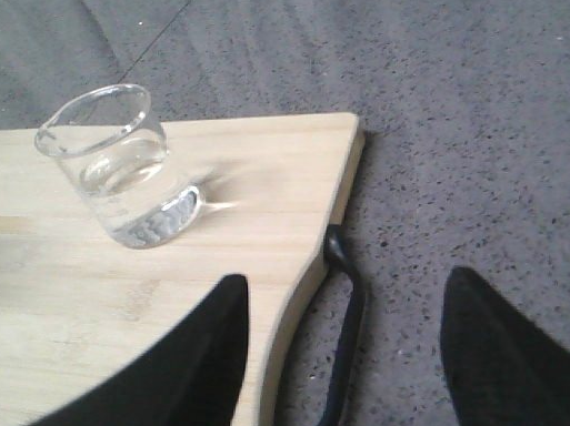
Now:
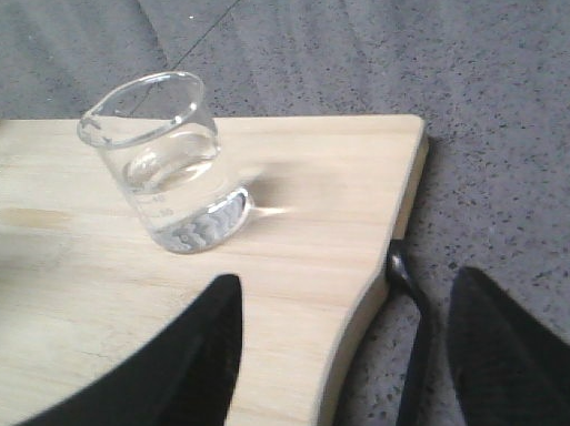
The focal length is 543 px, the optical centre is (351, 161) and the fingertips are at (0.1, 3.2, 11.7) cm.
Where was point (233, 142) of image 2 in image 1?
[183, 145]
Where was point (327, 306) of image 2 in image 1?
[271, 286]
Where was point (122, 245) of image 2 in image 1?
[83, 244]
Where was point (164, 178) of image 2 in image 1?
[119, 181]
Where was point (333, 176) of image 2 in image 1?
[277, 171]
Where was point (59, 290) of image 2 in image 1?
[25, 288]
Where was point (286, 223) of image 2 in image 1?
[234, 216]
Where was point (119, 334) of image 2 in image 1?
[84, 323]
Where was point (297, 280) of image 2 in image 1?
[244, 265]
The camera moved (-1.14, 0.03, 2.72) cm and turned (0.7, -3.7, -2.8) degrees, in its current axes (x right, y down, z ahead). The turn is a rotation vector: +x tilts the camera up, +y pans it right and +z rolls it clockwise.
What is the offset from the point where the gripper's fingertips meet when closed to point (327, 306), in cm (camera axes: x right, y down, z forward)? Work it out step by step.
Same point in image 1: (271, 286)
Lens distortion: small
With the camera's turn undone = (271, 286) rotated by (-0.7, 3.7, 2.8) degrees = (300, 289)
Shift in x = 300 - 327 = -27 px
Pixels from centre = 300 - 351 = -51 px
Depth = (focal length * move right - pixels from centre * move ahead) / shift = (543 * (-1.14) - (-51) * 2.72) / (-27) = (-619.02 - (-138.72)) / (-27) = -480.3 / (-27) = 17.8 cm
Right of the camera = (x - centre x) * depth / focal length = (327 - 351) * 17.8 / 543 = -0.8 cm
Down from the camera = (y - centre y) * depth / focal length = (306 - 161) * 17.8 / 543 = 4.8 cm
From the fingertips = (right, down, depth) - fingertips = (-0.8, 4.8, 17.8) - (0.1, 3.2, 11.7) = (-0.9, 1.6, 6.1) cm
Between the fingers? no
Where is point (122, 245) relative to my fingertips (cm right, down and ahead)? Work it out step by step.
Same point in image 1: (83, 244)
Lens distortion: small
With the camera's turn undone = (83, 244) rotated by (-0.7, 3.7, 2.8) degrees = (121, 236)
Shift in y = 236 - 245 = -9 px, too small to triangulate
Depth by eye ≈ 23.8 cm
Right of the camera = (x - centre x) * depth / focal length = (122 - 351) * 23.8 / 543 = -10.0 cm
Down from the camera = (y - centre y) * depth / focal length = (245 - 161) * 23.8 / 543 = 3.7 cm
From the fingertips = (right, down, depth) - fingertips = (-10.0, 3.7, 23.8) - (0.1, 3.2, 11.7) = (-10.1, 0.5, 12.1) cm
Between the fingers? no
